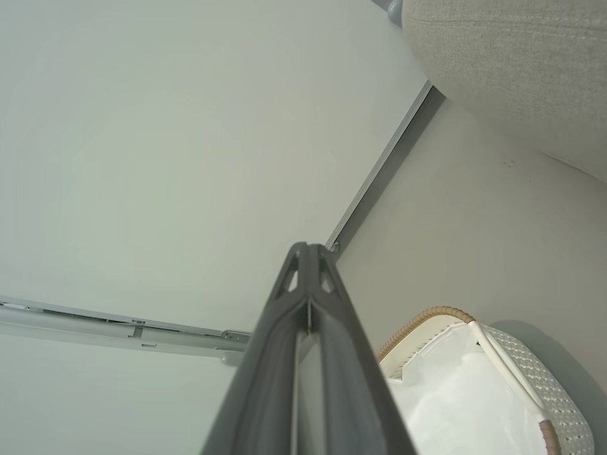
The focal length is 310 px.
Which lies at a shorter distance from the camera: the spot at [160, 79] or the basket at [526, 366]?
The basket at [526, 366]

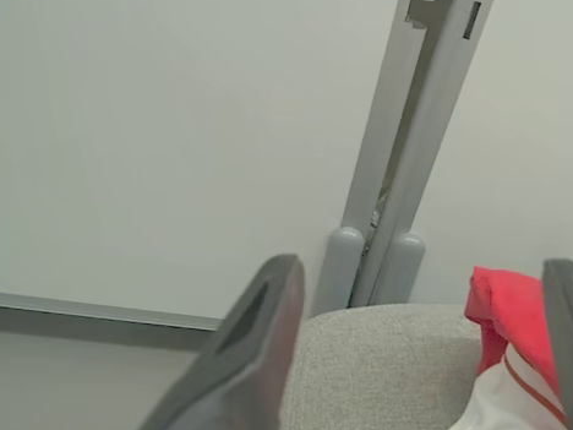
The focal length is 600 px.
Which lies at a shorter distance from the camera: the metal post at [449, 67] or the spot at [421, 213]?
The metal post at [449, 67]

